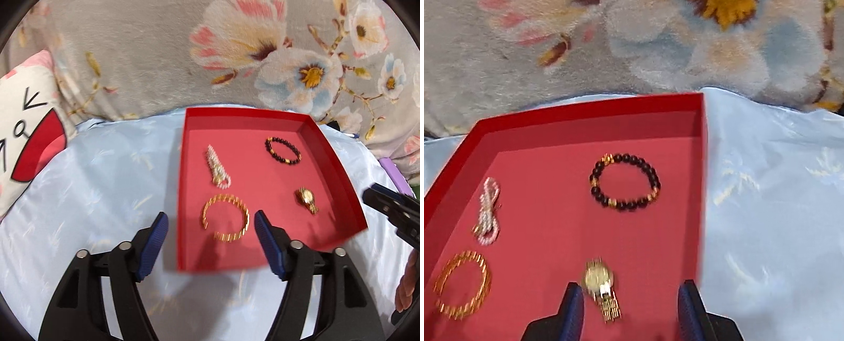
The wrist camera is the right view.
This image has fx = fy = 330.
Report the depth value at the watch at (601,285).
8.1 inches
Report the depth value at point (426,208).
10.1 inches
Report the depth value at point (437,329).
8.2 inches
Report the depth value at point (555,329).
3.4 inches
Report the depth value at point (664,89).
14.7 inches
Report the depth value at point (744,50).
12.1 inches
